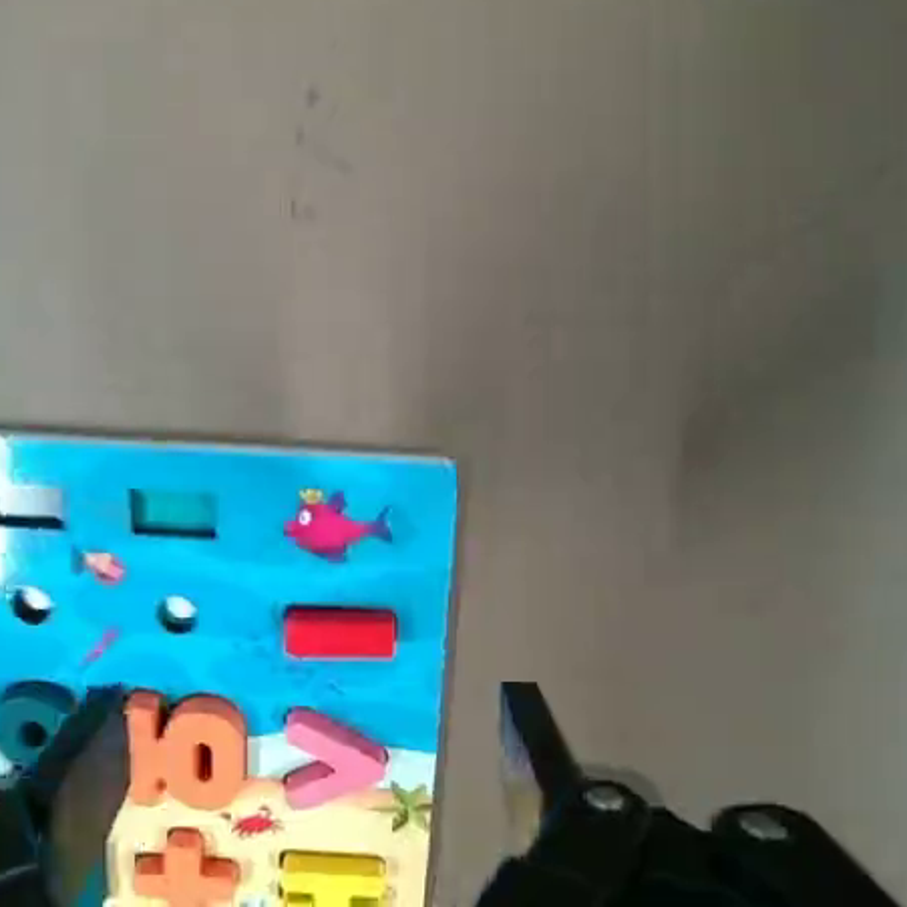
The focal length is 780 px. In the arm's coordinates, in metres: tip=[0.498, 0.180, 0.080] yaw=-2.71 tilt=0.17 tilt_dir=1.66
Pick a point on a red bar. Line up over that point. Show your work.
Red bar: pixel (342, 636)
Spot straight below the gripper: (347, 550)
Error right in the image ≈ -0.001 m
Error up in the image ≈ -0.025 m
Image right, in the arm's axes = (cos(yaw), sin(yaw)) = (cos(-2.71), sin(-2.71)) = (-0.908, -0.418)
Image up, in the arm's axes = (-sin(yaw), cos(yaw)) = (0.418, -0.908)
Move = error right * image right + error up * image up = -0.001 * (-0.908, -0.418) + (-0.025) * (0.418, -0.908) = (-0.010, 0.023) m
Target = tip + move = (0.498, 0.180) + (-0.010, 0.023) = (0.488, 0.203) m
Distance to move = sqrt((-0.010)^2 + 0.023^2) = 0.025 m
Lined up to begin with (within 0.02 m)? 0.025 >= 0.02, so no
